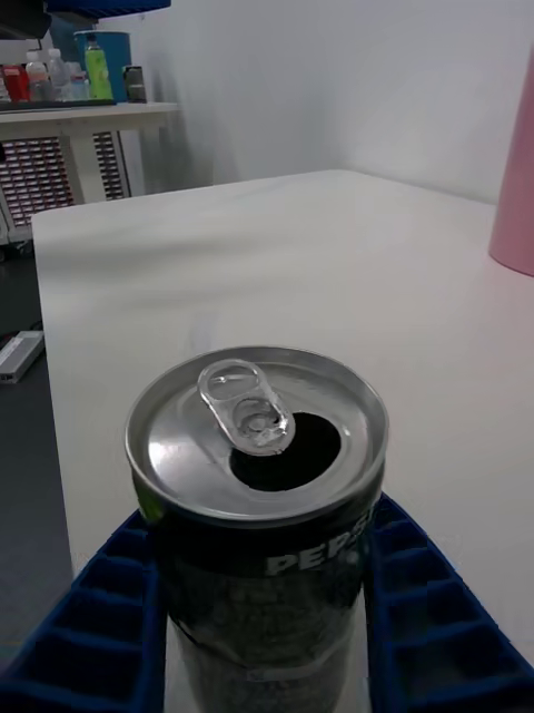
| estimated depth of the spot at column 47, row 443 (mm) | 1446 |
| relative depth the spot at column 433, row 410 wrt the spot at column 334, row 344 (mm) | -65 |
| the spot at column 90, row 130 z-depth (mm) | 1332 |
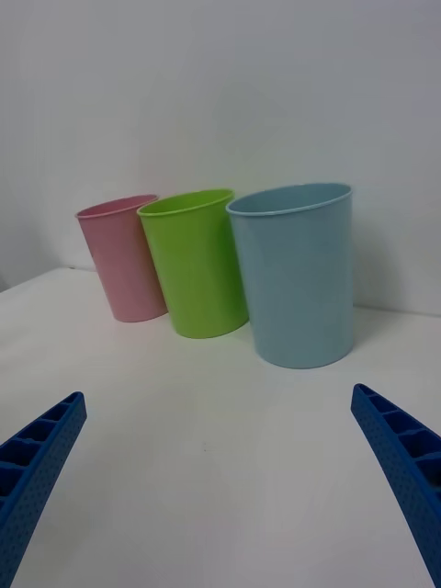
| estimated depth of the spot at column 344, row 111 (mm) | 513 |
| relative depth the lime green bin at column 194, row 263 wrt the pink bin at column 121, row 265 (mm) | -115 |
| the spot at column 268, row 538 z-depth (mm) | 301 |
